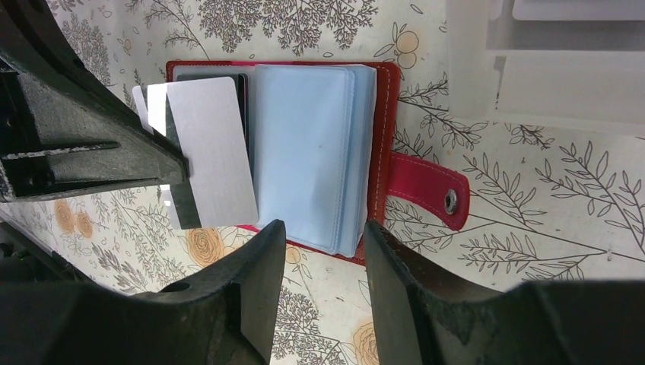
<question>Does the spot at x=522, y=111 fall at a range of less than 0.2 m from the camera? (yes/no)</question>
<answer>Yes</answer>
<question>Which of the spot at x=475, y=122 and the spot at x=187, y=58 is at the greater distance from the camera?</question>
<answer>spot at x=187, y=58</answer>
<question>Judge whether the spot at x=194, y=106 lies more than 0.22 m away from the camera. (yes/no)</question>
<answer>No</answer>
<question>depth from camera for the spot at x=317, y=71
Measure in meters. Roughly is fine. Digits only.</question>
<answer>0.16</answer>
<question>Who's farther from the camera here, the spot at x=541, y=242 or the spot at x=297, y=335?</question>
<answer>spot at x=297, y=335</answer>
<question>How far does the spot at x=317, y=71 sit from the spot at x=187, y=58? Measure in meters. Roughly is fine. Digits only.</question>
<answer>0.11</answer>
